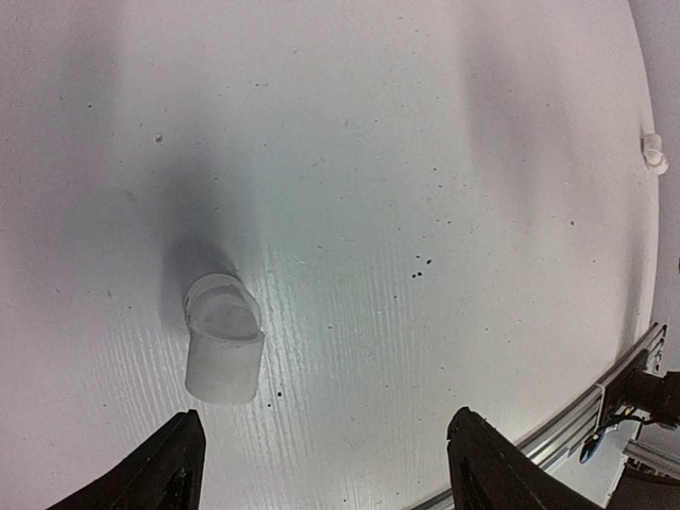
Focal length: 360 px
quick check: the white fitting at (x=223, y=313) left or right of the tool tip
left
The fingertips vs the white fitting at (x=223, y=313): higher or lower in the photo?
lower
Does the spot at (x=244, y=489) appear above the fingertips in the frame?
no
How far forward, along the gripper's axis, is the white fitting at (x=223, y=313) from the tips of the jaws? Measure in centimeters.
5.8 cm
